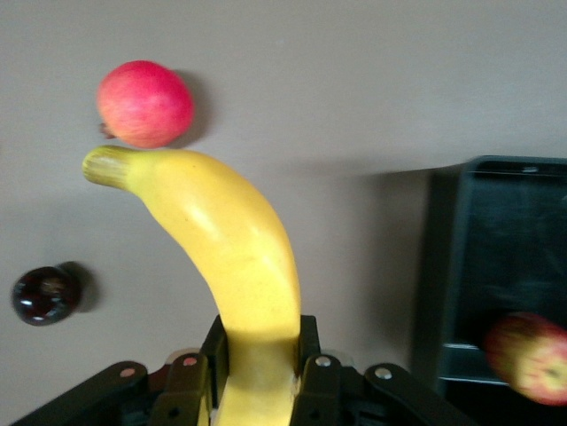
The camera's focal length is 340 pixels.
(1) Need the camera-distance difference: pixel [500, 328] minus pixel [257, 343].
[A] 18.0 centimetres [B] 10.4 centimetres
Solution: [A]
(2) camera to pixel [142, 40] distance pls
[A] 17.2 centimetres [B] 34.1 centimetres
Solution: [B]
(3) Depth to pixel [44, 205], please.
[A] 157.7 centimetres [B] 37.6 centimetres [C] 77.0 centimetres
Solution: [B]
